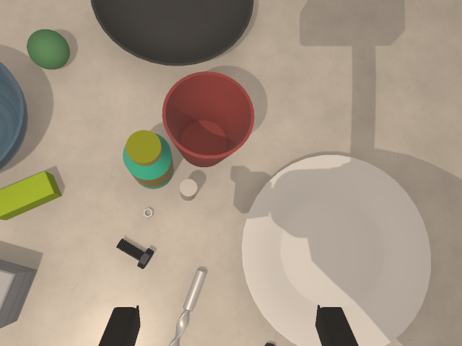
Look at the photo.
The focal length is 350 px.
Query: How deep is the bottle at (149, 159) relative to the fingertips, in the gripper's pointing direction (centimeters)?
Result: About 17.6 centimeters.
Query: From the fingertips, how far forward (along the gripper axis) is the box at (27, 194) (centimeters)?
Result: 21.5 centimeters from the fingertips.
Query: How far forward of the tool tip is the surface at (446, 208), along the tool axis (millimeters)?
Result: Estimated 276 millimeters.
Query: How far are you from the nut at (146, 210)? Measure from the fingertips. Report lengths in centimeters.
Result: Looks like 26.0 centimeters.
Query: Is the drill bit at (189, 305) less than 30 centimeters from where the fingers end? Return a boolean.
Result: true
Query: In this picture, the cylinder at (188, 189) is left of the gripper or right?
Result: The answer is left.
